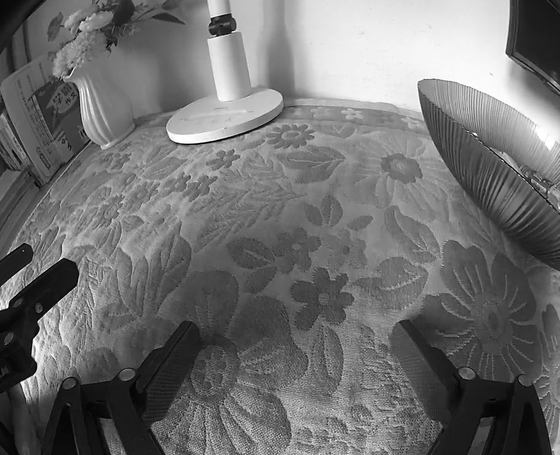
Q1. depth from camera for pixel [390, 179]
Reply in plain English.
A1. Pixel [390, 179] sits about 178 millimeters away.

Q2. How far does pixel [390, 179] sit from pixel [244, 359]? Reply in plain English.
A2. Straight line: 167 millimeters.

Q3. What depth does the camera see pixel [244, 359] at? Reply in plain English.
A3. Approximately 101 millimeters.

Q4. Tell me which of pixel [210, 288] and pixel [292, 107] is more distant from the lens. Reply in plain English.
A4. That's pixel [292, 107].

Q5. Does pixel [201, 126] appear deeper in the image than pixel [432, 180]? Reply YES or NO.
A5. YES

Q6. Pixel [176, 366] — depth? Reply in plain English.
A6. About 76 millimeters from the camera.

